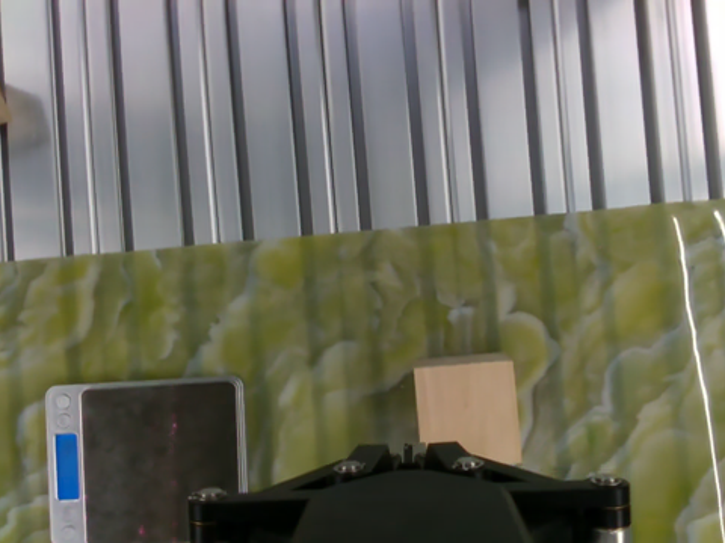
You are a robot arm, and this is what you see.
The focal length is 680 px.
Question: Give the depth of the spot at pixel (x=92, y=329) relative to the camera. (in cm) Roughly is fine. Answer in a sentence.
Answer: The distance from the camera to the spot at pixel (x=92, y=329) is 47 cm.

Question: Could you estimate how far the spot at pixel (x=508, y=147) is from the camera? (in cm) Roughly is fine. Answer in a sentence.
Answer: The estimated depth of the spot at pixel (x=508, y=147) from the camera is 46 cm.

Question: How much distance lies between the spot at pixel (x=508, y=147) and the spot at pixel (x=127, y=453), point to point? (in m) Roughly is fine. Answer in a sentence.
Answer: Taking depth into account, the spot at pixel (x=508, y=147) and the spot at pixel (x=127, y=453) are 0.32 m apart.

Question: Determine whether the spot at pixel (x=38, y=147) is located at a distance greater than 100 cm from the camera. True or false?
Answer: False.

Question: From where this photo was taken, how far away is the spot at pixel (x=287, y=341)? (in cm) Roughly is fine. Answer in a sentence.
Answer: The spot at pixel (x=287, y=341) lies at roughly 46 cm from the camera.

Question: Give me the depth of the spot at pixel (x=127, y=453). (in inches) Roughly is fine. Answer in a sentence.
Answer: The spot at pixel (x=127, y=453) is at a depth of 18 in.

